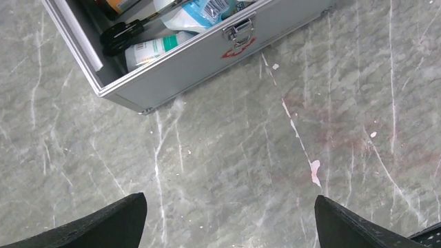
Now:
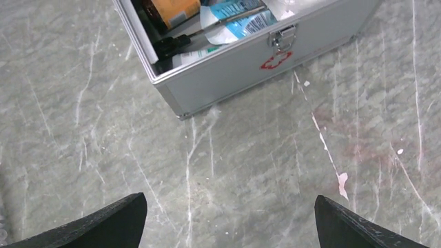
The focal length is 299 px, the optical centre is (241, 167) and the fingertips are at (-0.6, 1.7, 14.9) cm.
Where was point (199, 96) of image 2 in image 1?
[160, 90]
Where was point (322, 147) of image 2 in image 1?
[294, 135]
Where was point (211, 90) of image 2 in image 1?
[173, 84]
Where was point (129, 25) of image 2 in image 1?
[63, 26]
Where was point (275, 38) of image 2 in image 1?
[231, 33]
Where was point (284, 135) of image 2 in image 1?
[253, 124]
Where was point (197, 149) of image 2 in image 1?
[164, 145]
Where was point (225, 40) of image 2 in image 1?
[183, 25]
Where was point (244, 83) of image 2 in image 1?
[207, 72]
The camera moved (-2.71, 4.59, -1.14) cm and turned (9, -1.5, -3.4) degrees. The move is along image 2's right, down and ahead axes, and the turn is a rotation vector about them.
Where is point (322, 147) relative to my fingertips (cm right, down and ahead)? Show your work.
In image 1: (294, 135)
Lens distortion: small
With the camera's turn undone = (294, 135) rotated by (-9, 1.5, 3.4) degrees = (302, 185)
Disparity in y = 185 - 147 = 38 px
Pixels from centre = 185 - 167 = 18 px
Depth = (focal length * move down - pixels from centre * move ahead) / disparity = (299 * 4.59 - 18 * (-1.14)) / 38 = (1372.41 - (-20.52)) / 38 = 1392.93 / 38 = 36.7 cm
Right of the camera = (x - centre x) * depth / focal length = (322 - 241) * 36.7 / 299 = 9.9 cm
Down from the camera = (y - centre y) * depth / focal length = (147 - 167) * 36.7 / 299 = -2.5 cm
Offset = (right, down, depth) - fingertips = (9.9, -2.5, 36.7) - (-0.6, 1.7, 14.9) = (10.5, -4.2, 21.8) cm
Between the fingers? no
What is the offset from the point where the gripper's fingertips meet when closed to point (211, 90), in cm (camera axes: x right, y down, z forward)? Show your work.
In image 1: (173, 84)
Lens distortion: small
With the camera's turn undone = (173, 84) rotated by (-9, 1.5, 3.4) degrees = (187, 130)
Disparity in y = 130 - 90 = 40 px
Pixels from centre = 130 - 167 = -37 px
Depth = (focal length * move down - pixels from centre * move ahead) / disparity = (299 * 4.59 - (-37) * (-1.14)) / 40 = (1372.41 - 42.18) / 40 = 1330.23 / 40 = 33.3 cm
Right of the camera = (x - centre x) * depth / focal length = (211 - 241) * 33.3 / 299 = -3.3 cm
Down from the camera = (y - centre y) * depth / focal length = (90 - 167) * 33.3 / 299 = -8.6 cm
Offset = (right, down, depth) - fingertips = (-3.3, -8.6, 33.3) - (-0.6, 1.7, 14.9) = (-2.7, -10.3, 18.4) cm
Between the fingers? no
